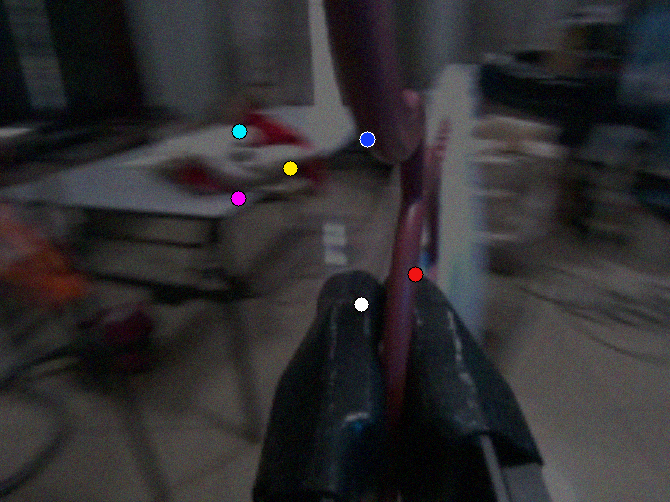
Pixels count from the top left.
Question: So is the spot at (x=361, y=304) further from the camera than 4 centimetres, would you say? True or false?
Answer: true

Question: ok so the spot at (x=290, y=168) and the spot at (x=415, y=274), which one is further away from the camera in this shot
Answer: the spot at (x=290, y=168)

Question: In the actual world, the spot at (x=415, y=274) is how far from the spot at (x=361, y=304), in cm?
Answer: 1.1 centimetres

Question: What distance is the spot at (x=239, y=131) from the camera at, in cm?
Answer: 103.6 centimetres

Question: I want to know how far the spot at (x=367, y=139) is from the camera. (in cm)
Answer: 6.5 centimetres

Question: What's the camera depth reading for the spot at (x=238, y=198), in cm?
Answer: 90.2 centimetres

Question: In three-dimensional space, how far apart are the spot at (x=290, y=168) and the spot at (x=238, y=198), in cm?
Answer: 16.3 centimetres

